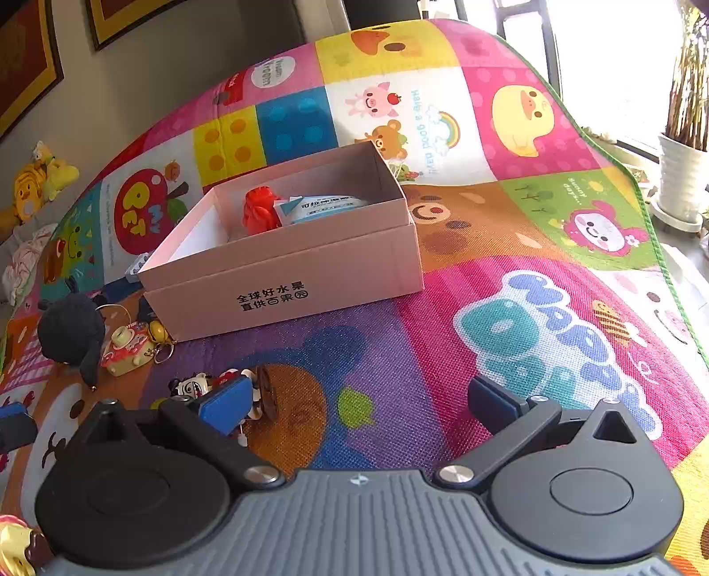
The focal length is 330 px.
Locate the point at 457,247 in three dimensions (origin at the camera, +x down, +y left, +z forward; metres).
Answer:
(-0.041, -0.080, 0.256)

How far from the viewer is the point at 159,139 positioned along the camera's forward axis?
0.403 meters

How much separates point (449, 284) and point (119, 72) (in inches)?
59.27

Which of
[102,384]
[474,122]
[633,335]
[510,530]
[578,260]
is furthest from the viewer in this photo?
[474,122]

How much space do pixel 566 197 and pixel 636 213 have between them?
119mm

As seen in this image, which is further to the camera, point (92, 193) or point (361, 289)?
point (92, 193)

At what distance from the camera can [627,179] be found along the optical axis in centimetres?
36.5

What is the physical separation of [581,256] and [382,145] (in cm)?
28.7

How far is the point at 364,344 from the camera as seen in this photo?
20.0cm

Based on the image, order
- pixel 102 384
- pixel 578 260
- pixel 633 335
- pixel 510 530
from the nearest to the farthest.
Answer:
pixel 510 530, pixel 633 335, pixel 102 384, pixel 578 260

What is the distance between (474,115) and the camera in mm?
400

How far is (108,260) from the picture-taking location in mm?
406

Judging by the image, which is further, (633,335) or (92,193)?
(92,193)

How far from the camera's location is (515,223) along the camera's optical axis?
1.056 ft

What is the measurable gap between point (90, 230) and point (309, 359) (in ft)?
1.587

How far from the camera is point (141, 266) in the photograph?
1.243ft

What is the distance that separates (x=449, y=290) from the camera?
21.8 centimetres

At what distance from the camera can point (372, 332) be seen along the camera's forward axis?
0.673ft

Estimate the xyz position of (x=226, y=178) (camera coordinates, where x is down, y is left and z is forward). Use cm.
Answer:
(-16.5, 18.3, 41.1)

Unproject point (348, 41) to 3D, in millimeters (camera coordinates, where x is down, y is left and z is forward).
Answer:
(-395, 16, 397)

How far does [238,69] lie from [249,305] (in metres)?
1.204

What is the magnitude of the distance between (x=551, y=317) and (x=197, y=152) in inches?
18.41
